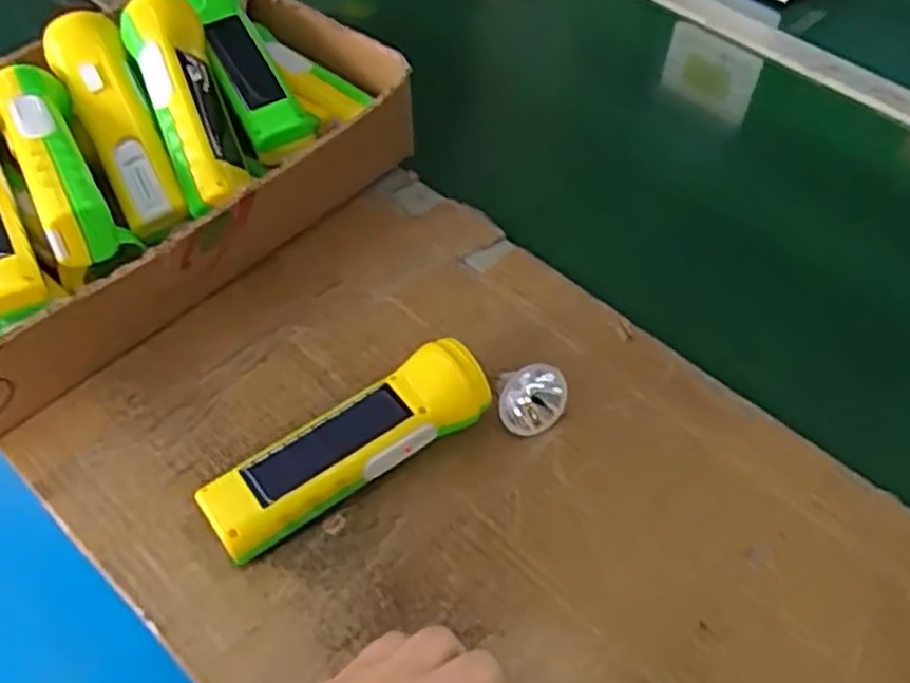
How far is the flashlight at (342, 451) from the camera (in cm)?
45.5
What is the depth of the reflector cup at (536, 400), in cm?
49.3
